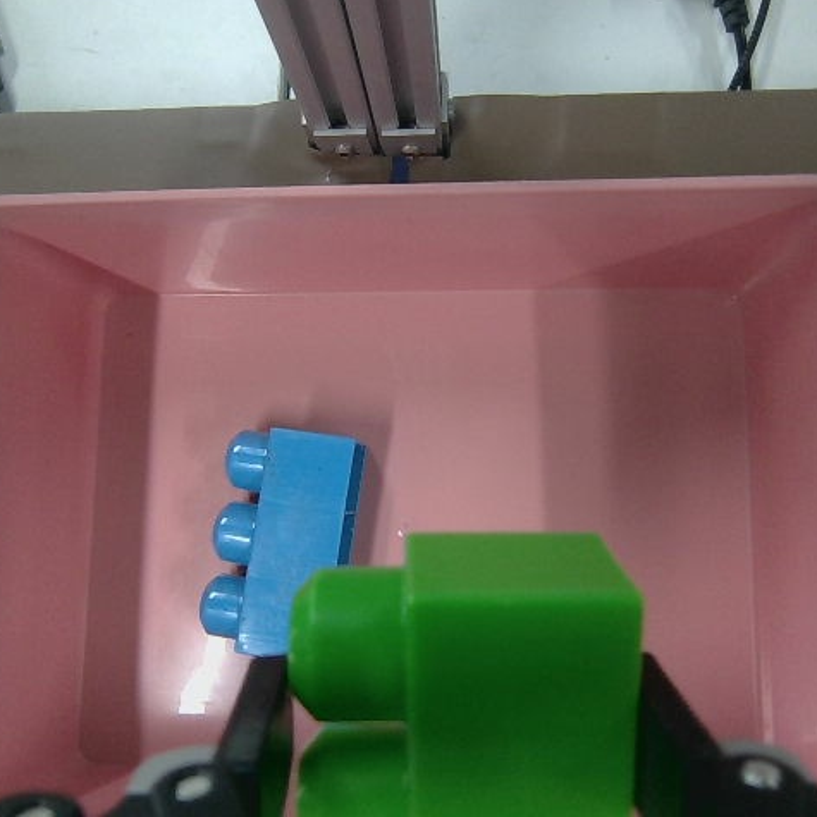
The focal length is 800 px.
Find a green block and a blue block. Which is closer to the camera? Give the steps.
Green block: pixel (496, 645), depth ≈ 12.7 cm
Blue block: pixel (293, 534), depth ≈ 33.5 cm
Comparison: 12.7 < 33.5
Answer: green block
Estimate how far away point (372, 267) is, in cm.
35.0
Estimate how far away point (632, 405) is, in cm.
36.2
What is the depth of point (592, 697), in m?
0.129
